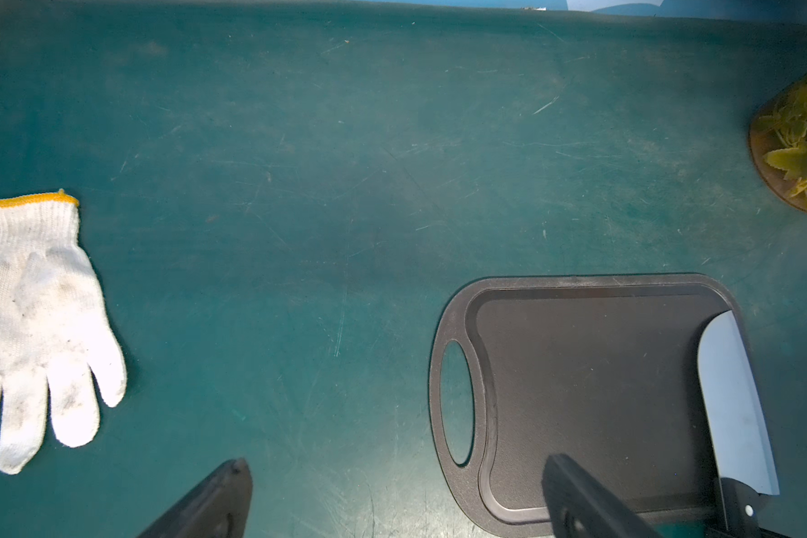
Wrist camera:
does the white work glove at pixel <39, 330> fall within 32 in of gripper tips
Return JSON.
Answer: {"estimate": true}
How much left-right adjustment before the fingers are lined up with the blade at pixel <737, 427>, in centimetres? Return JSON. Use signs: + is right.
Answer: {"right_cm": 31.1}
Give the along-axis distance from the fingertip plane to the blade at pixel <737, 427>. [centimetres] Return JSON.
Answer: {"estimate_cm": 13.0}
